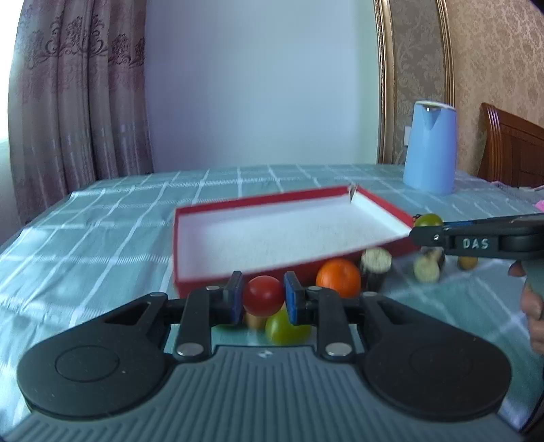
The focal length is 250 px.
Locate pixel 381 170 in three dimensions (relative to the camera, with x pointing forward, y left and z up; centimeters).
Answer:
(74.2, -37.4, 14.4)

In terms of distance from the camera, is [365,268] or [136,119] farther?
[136,119]

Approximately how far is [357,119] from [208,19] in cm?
94.8

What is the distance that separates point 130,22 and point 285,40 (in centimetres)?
86.6

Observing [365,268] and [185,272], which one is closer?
[365,268]

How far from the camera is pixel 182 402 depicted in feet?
0.135

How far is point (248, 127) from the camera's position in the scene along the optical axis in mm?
1240

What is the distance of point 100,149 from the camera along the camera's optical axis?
0.936 meters

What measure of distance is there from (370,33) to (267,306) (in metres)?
1.349

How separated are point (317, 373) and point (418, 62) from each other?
132.4cm

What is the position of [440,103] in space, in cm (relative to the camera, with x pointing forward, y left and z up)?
(47.8, -43.9, 27.9)

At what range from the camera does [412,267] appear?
27.6 centimetres

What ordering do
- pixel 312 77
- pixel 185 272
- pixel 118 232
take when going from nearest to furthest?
pixel 185 272 → pixel 118 232 → pixel 312 77

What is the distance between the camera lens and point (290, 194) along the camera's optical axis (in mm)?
430

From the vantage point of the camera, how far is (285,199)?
1.407 ft

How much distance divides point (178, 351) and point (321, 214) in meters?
0.383

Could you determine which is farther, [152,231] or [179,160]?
[179,160]

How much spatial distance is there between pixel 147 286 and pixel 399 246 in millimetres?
302

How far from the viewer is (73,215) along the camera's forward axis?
0.436 m

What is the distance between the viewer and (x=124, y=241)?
0.344m

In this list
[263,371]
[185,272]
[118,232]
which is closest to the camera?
[263,371]

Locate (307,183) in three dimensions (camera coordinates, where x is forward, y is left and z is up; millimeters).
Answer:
(601, -102, 77)

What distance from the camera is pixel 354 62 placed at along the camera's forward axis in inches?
40.08
